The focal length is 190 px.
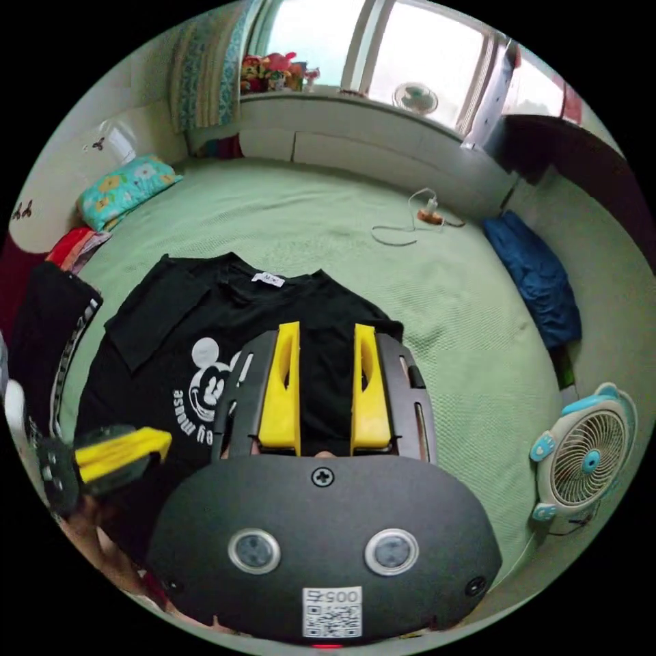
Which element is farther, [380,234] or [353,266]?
[380,234]

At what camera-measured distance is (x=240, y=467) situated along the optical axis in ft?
0.15

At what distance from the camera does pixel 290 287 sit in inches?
13.28

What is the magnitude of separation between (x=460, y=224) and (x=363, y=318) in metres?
0.91

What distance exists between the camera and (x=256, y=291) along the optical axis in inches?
12.75

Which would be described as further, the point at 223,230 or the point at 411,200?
the point at 411,200

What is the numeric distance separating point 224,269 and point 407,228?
23.22 inches

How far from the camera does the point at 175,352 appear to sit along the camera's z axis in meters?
0.25

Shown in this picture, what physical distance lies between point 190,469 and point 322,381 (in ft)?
0.74

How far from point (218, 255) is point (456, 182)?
1283 millimetres

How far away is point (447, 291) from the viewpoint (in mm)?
430

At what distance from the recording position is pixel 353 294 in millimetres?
349

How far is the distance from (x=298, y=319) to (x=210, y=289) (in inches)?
7.07

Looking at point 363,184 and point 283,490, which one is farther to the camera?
point 363,184

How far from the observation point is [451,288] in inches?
17.37

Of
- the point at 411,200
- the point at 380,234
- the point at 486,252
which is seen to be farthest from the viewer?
the point at 411,200

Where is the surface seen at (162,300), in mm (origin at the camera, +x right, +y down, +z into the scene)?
(-323, -61, 278)

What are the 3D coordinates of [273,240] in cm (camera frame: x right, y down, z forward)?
(-14.1, -22.6, 43.0)

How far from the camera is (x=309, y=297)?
32.7cm

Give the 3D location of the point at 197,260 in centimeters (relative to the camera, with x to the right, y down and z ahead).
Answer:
(-29.2, -15.9, 34.2)

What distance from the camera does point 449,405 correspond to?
27.3 cm

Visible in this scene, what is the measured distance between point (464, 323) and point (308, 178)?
896 mm

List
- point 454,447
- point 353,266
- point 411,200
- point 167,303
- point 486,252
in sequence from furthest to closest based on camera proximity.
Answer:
point 411,200
point 486,252
point 353,266
point 167,303
point 454,447
